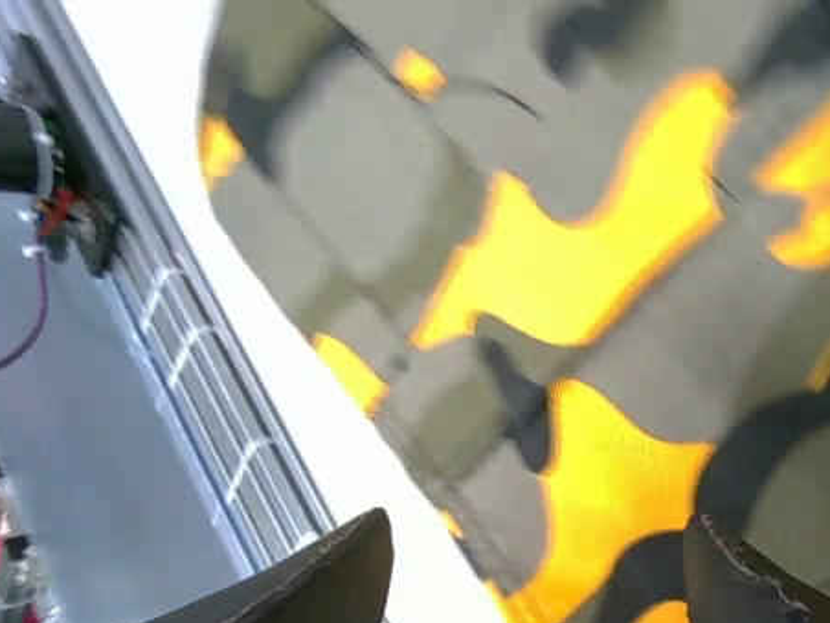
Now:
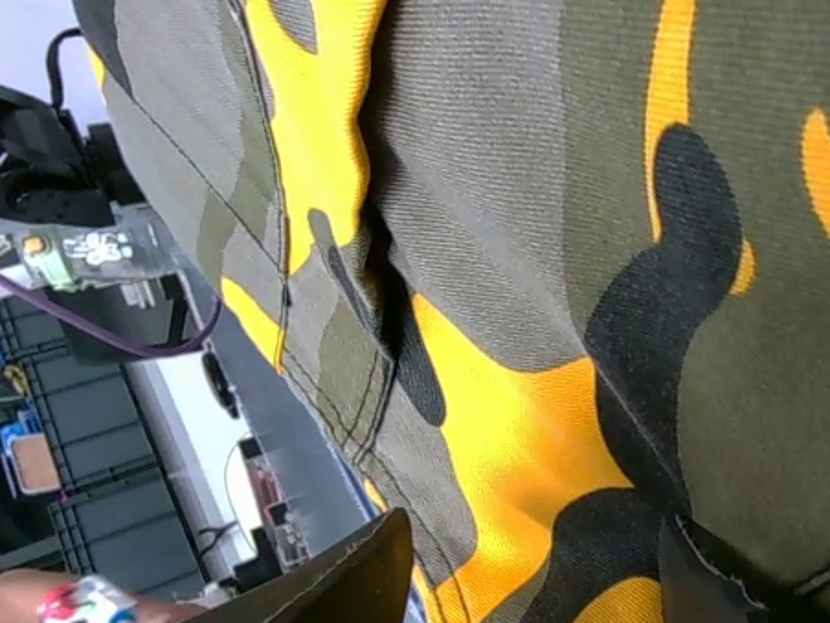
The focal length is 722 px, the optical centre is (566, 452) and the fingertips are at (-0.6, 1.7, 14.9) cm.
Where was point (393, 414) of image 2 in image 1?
[496, 463]
